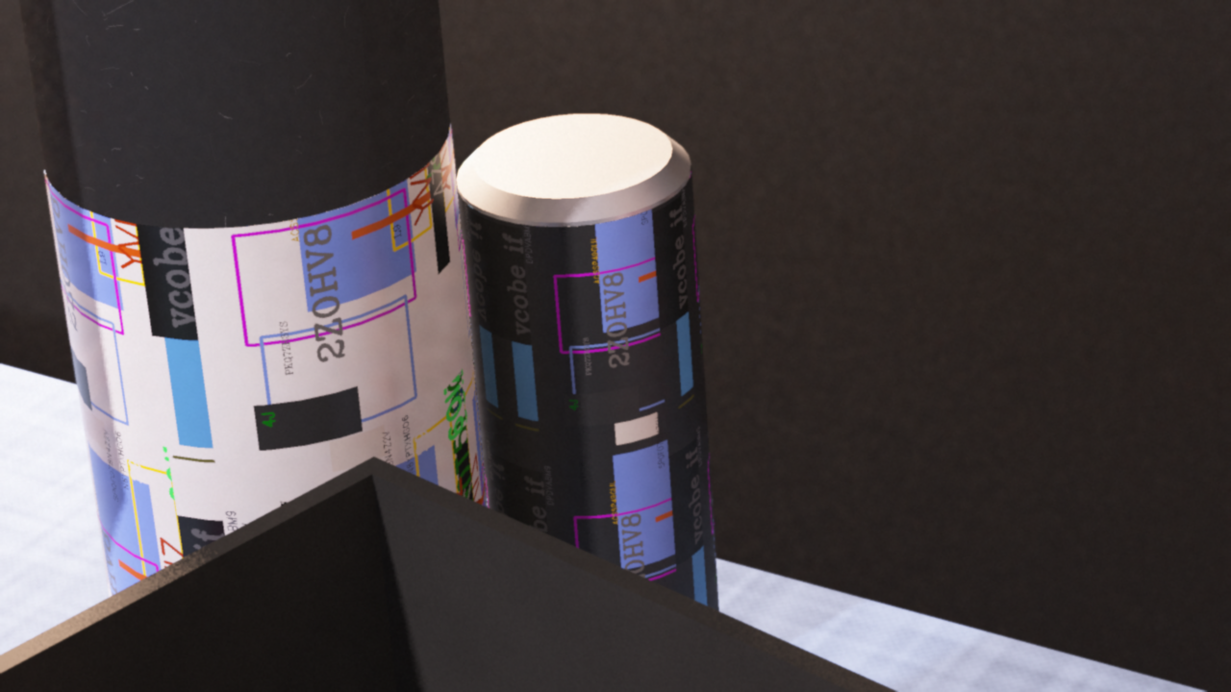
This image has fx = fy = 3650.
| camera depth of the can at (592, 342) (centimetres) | 81.4 |
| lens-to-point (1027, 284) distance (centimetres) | 105.2 |
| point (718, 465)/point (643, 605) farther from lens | point (718, 465) |
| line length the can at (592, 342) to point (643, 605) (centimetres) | 14.4 |
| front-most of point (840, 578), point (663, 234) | point (663, 234) |
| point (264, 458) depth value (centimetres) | 77.6 |
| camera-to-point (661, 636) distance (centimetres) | 67.9 |
